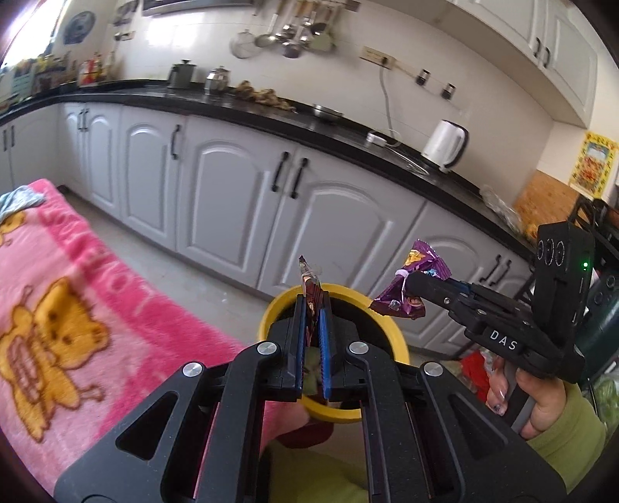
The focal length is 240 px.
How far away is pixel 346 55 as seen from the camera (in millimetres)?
850

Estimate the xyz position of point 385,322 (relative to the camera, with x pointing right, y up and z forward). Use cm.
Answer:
(15.1, -15.3, 44.2)

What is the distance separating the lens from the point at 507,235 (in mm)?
575

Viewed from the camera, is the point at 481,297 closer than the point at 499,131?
Yes

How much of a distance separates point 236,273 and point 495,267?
986mm

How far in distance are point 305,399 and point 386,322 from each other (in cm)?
24.0

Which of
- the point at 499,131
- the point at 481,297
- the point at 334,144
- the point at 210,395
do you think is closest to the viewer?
the point at 210,395

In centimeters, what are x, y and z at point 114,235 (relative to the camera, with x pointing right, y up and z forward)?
(-103.5, 5.8, 94.8)

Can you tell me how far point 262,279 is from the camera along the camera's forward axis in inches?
35.22

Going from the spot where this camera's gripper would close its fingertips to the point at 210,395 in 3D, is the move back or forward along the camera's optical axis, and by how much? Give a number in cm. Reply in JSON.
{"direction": "back", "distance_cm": 6.6}

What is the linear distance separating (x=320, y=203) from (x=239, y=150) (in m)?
0.292

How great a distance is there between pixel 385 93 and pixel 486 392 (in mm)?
1399

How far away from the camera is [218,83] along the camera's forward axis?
2.653ft

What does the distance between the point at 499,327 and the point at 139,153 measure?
1075 millimetres

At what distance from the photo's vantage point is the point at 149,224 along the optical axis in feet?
2.920

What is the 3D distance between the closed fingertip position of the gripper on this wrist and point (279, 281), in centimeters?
76.7

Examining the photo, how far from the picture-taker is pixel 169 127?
2.091 feet

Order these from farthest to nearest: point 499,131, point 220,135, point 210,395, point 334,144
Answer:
point 499,131, point 220,135, point 334,144, point 210,395

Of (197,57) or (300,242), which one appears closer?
(300,242)

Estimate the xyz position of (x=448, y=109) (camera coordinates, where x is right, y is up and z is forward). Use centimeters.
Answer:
(67.2, 66.3, 87.1)

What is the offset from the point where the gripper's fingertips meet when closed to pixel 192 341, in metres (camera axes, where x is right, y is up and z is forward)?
(-0.136, -0.075, 0.106)

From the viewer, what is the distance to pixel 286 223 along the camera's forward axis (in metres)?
0.745

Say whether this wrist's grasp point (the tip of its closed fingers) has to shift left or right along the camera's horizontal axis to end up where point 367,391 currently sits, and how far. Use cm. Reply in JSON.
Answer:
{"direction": "right", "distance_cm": 1.9}

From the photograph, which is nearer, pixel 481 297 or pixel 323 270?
pixel 481 297

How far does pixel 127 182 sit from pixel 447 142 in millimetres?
1389

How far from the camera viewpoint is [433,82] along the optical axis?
0.821 metres

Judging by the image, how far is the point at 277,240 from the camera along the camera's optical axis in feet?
2.572
